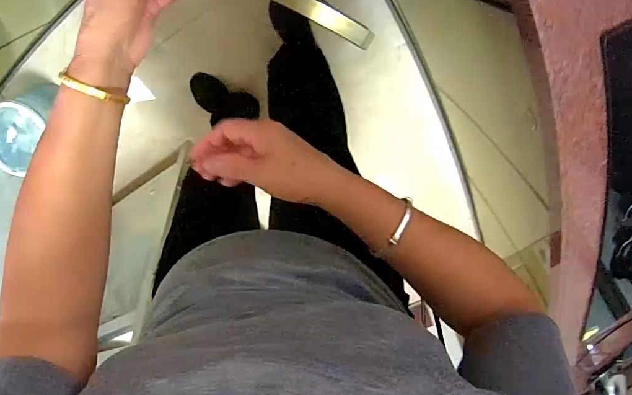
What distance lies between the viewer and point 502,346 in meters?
0.29

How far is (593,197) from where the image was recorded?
413 mm

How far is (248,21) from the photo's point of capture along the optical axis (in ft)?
3.17

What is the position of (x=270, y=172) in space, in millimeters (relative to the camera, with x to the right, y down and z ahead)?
(-38, -21, 322)

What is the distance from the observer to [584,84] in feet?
1.03

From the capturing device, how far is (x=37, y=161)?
0.22 metres

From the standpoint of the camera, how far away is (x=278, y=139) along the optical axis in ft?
1.08

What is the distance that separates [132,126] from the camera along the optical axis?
130.5 centimetres

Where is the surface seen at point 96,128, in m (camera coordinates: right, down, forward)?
(-0.156, -0.052, 0.239)

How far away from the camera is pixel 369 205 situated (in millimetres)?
324

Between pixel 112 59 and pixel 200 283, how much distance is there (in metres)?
0.22

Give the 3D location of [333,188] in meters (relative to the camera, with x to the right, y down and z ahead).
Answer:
(0.015, -0.007, 0.323)

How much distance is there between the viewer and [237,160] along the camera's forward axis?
33.2 centimetres
